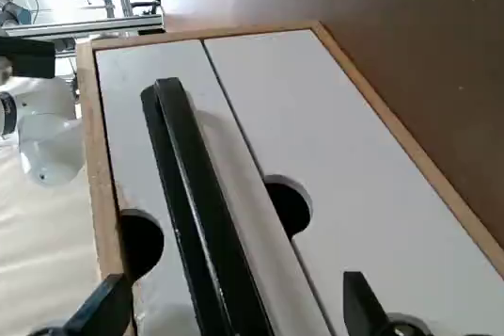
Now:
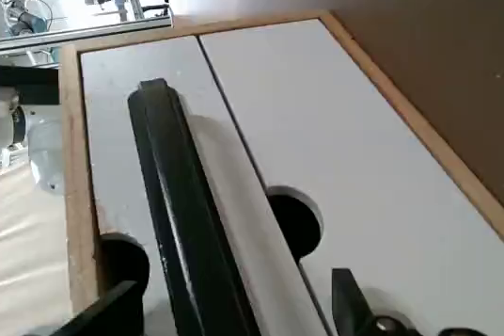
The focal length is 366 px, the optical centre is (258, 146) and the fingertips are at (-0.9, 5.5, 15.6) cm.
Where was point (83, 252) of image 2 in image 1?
[106, 224]
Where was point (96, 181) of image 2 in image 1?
[114, 164]
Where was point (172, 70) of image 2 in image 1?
[178, 70]
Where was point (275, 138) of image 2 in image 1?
[271, 134]
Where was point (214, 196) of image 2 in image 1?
[219, 180]
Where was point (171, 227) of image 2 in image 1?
[189, 205]
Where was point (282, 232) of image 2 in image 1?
[277, 215]
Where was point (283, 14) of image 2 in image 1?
[278, 22]
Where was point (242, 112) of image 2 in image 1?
[243, 110]
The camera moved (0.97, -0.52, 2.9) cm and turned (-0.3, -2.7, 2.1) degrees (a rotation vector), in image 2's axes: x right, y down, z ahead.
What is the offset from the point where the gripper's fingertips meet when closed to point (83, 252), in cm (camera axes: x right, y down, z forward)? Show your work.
Match in image 1: (106, 224)
Lens distortion: small
Without the rotation = (106, 224) rotated by (0.3, 2.7, -2.1) degrees = (129, 226)
Shift in x = 129 − 83 = 46 px
Pixels from centre = 129 − 258 = -129 px
Depth = (focal length × move right − pixels from centre × move ahead) / shift = (366 × 0.97 − (-129) × 2.9) / 46 = (355.02 − (-374.1)) / 46 = 729.12 / 46 = 15.9 cm
Right of the camera = (x − centre x) × depth / focal length = (83 − 258) × 15.9 / 366 = -7.6 cm
Down from the camera = (y − centre y) × depth / focal length = (252 − 146) × 15.9 / 366 = 4.6 cm
From the fingertips = (right, down, depth) − fingertips = (-7.6, 4.6, 15.9) − (-0.9, 5.5, 15.6) = (-6.7, -0.9, 0.3) cm
Is that point where the fingertips would close? no
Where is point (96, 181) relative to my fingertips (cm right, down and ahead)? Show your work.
Match in image 1: (114, 164)
Lens distortion: small
Without the rotation = (114, 164) rotated by (0.3, 2.7, -2.1) degrees = (134, 167)
Shift in x = 134 − 96 = 38 px
Pixels from centre = 134 − 258 = -124 px
Depth = (focal length × move right − pixels from centre × move ahead) / shift = (366 × 0.97 − (-124) × 2.9) / 38 = (355.02 − (-359.6)) / 38 = 714.62 / 38 = 18.8 cm
Right of the camera = (x − centre x) × depth / focal length = (96 − 258) × 18.8 / 366 = -8.3 cm
Down from the camera = (y − centre y) × depth / focal length = (181 − 146) × 18.8 / 366 = 1.8 cm
From the fingertips = (right, down, depth) − fingertips = (-8.3, 1.8, 18.8) − (-0.9, 5.5, 15.6) = (-7.4, -3.7, 3.2) cm
Is that point where the fingertips would close? no
